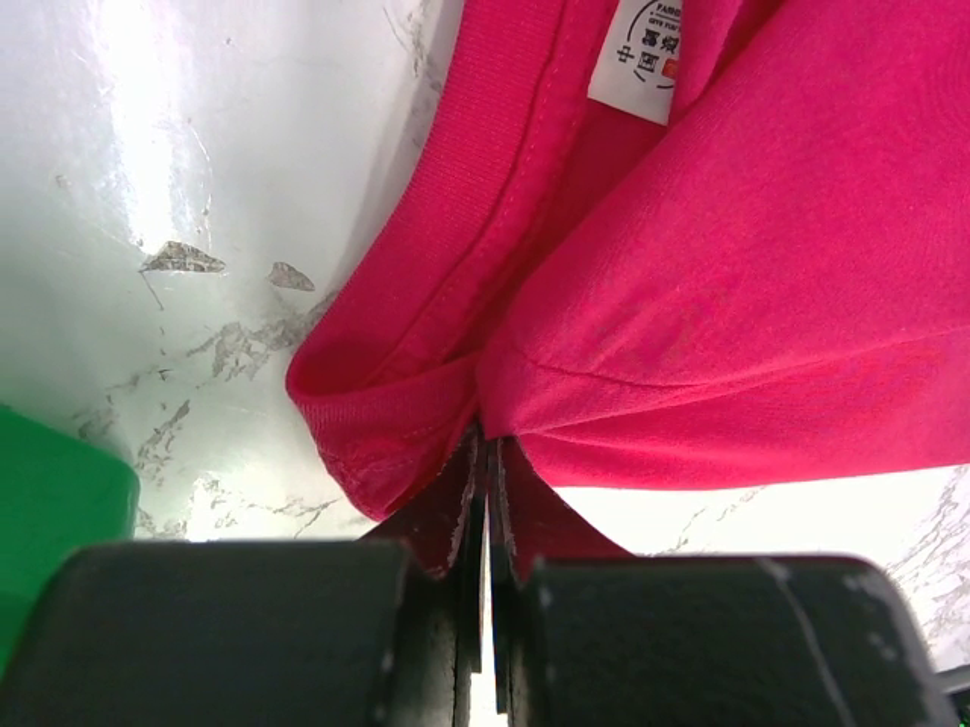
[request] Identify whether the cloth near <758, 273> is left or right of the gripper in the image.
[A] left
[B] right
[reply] B
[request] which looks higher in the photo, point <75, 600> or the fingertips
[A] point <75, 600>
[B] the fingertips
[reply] B
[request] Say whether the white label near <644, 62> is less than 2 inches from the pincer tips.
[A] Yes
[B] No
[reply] B
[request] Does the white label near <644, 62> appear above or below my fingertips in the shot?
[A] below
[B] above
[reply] B
